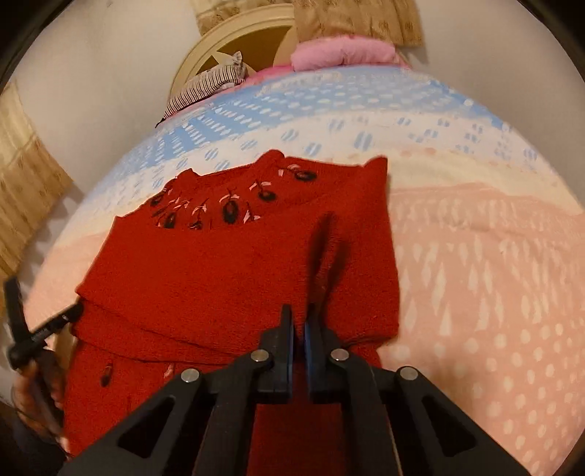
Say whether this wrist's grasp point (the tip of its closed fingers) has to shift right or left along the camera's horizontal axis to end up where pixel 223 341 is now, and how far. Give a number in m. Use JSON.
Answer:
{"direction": "left", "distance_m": 0.046}

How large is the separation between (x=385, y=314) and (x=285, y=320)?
6.0 centimetres

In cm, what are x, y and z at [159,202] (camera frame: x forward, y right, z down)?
(29.9, -20.9, -7.8)

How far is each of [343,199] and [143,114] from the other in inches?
93.18

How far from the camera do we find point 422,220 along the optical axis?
168 mm

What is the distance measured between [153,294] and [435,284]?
0.227m

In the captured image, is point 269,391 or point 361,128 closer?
point 269,391

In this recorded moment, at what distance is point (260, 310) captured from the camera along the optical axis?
138mm

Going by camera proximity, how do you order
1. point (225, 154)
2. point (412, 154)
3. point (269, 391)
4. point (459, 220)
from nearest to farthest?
point (269, 391) < point (459, 220) < point (412, 154) < point (225, 154)

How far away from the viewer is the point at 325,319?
12.6 cm

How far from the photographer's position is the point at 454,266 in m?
0.135

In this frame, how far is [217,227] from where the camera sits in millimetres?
217

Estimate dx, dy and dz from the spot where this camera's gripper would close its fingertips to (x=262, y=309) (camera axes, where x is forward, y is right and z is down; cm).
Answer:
(0.8, -2.1, -0.1)

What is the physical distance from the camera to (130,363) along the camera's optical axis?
13.8 centimetres

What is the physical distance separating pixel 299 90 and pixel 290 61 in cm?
99.1

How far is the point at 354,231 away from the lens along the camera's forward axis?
0.157 m

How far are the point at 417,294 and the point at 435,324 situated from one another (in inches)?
1.00

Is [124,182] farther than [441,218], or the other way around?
[124,182]

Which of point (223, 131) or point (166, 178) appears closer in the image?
point (166, 178)

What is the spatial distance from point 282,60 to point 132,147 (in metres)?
1.633

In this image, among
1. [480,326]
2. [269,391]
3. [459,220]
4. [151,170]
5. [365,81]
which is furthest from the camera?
[365,81]

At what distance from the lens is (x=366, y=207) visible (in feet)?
0.559

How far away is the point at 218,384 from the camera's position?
0.216 ft

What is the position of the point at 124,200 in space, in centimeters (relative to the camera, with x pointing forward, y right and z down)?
(38.1, -37.1, -11.3)

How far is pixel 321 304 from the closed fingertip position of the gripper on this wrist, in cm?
1.6

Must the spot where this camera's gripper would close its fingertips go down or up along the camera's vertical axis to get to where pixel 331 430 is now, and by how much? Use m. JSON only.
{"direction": "down", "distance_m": 0.055}

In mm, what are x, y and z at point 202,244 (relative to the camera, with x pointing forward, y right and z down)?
(199, -86, -8)
